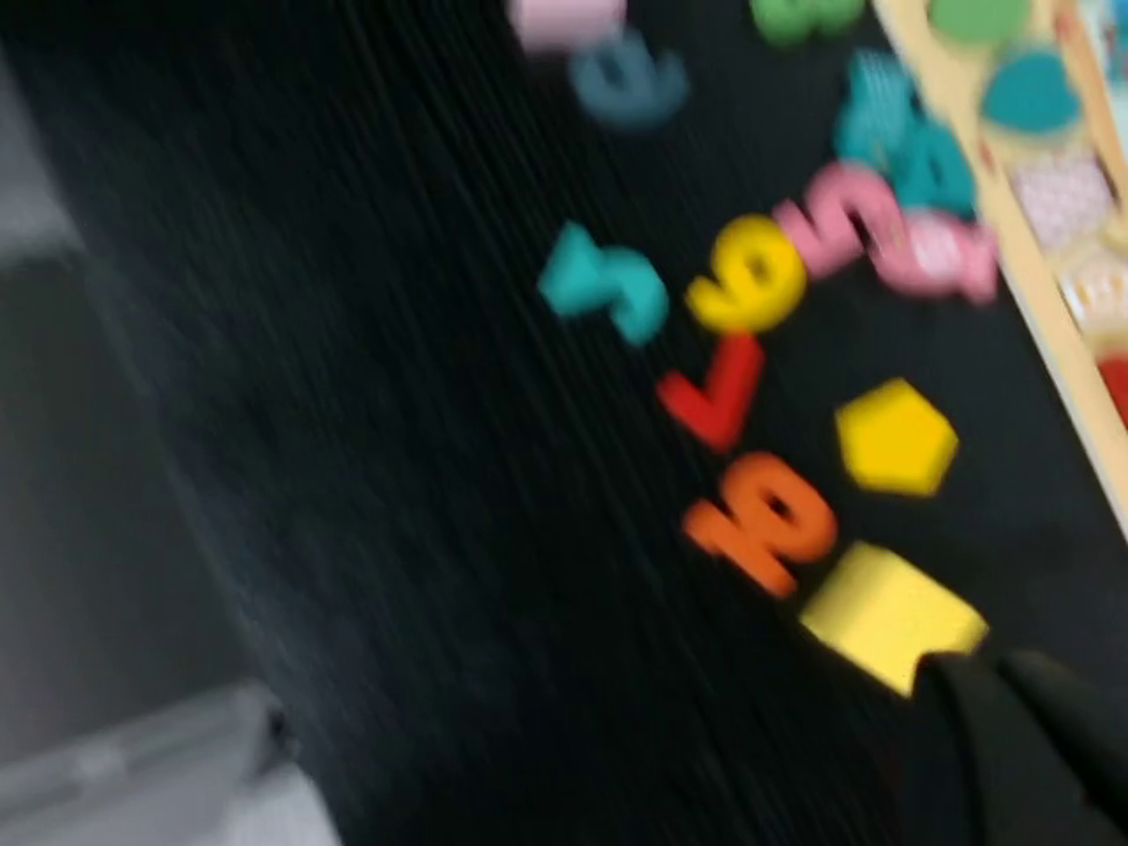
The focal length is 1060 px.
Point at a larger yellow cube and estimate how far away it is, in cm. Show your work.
Position in the image: (878, 612)
Opposite edges: (862, 669), (925, 575)
Apparent span = √((925 - 862)² + (669 - 575)²) = 113 px
Actual span ≈ 3.8 cm
Distance = focal length · actual span / apparent span = 1060 · 3.8 / 113 = 35.6 cm
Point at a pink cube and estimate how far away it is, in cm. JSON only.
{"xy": [554, 30], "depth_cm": 37.3}
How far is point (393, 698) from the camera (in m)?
0.36
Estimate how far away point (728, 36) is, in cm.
38.4
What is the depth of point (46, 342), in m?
0.40
